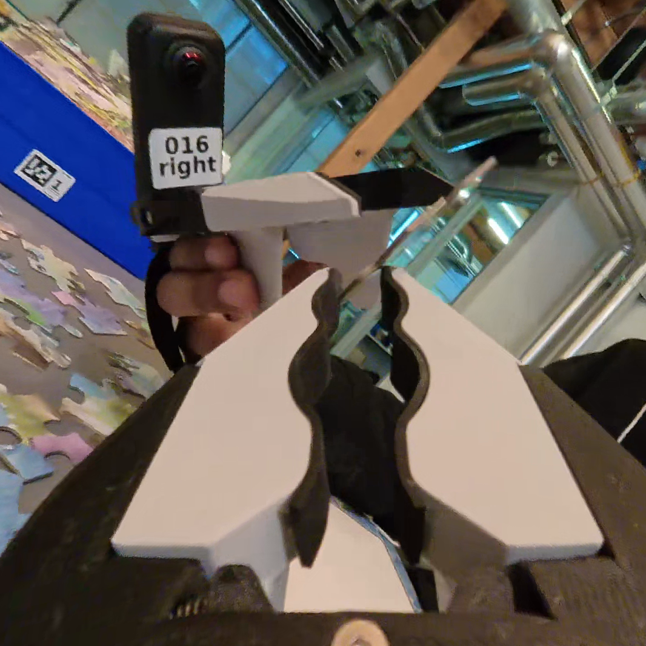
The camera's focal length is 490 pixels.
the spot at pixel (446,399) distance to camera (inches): 3.4
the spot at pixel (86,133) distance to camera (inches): 19.1
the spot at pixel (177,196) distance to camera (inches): 7.4
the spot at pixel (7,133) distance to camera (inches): 18.5
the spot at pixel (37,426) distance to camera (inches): 9.2
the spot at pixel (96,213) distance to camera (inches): 20.5
